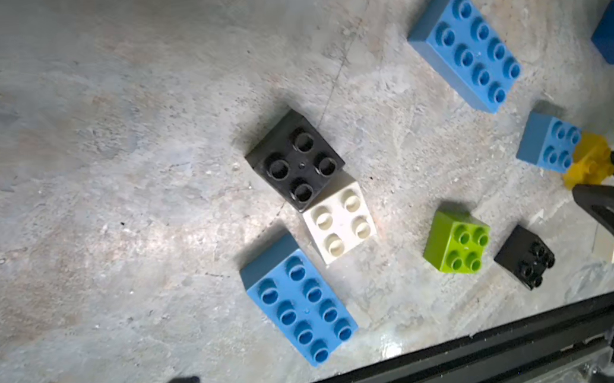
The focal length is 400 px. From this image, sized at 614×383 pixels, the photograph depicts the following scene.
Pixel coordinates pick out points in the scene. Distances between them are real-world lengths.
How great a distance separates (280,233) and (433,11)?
13.5cm

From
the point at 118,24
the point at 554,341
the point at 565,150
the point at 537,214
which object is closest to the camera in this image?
the point at 118,24

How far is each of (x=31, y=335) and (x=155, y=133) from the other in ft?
0.307

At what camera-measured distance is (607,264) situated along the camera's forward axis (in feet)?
1.062

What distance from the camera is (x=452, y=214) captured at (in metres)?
0.245

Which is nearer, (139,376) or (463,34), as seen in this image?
(463,34)

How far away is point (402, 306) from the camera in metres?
0.259

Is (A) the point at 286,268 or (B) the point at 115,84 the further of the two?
(A) the point at 286,268

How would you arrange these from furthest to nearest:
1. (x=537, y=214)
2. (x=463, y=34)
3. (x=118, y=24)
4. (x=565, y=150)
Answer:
(x=537, y=214) → (x=565, y=150) → (x=463, y=34) → (x=118, y=24)

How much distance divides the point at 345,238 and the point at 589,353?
1.050 ft

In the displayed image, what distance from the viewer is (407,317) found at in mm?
263

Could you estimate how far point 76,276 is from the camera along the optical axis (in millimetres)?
196

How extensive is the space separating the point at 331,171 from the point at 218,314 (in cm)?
9.1

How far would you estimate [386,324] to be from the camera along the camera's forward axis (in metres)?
0.259

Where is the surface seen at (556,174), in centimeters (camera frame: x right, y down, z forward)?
(18.7, -1.2, 26.9)

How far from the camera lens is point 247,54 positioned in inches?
7.33

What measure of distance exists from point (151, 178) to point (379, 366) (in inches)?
7.15

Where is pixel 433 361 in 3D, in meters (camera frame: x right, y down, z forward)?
(0.092, 0.114, 0.280)

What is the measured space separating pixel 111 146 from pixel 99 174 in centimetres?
1.2

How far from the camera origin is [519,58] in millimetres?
230

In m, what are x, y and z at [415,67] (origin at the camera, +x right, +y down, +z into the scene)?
(0.061, -0.064, 0.212)

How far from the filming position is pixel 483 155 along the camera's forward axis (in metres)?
0.243

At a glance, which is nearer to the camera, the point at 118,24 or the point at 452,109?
the point at 118,24
